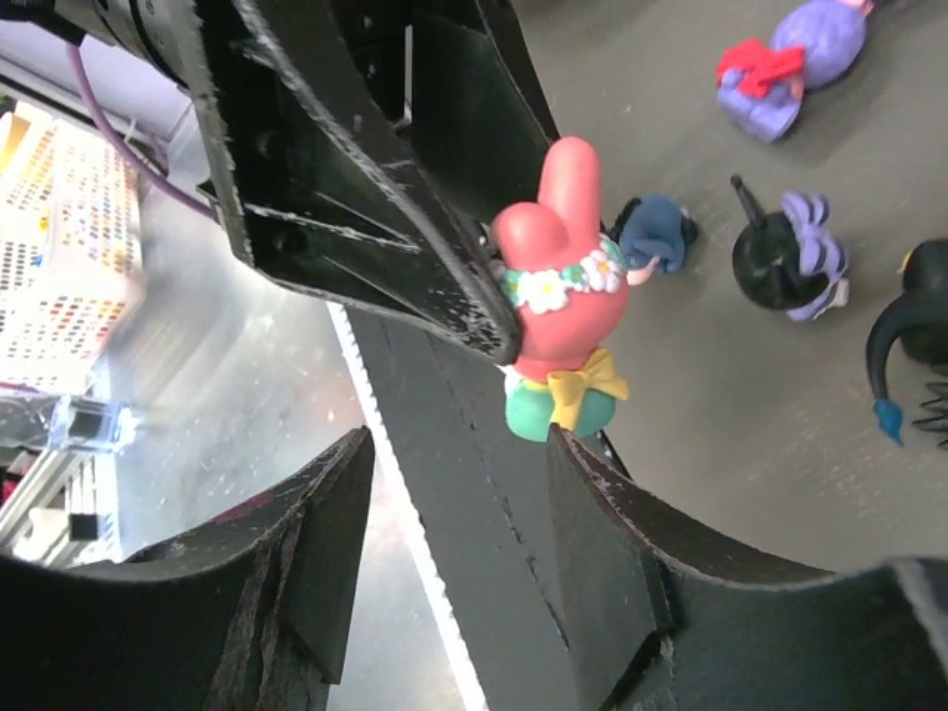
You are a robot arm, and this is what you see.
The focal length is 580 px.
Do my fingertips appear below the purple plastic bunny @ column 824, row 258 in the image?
yes
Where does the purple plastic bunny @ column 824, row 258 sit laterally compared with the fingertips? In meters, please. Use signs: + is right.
+0.116
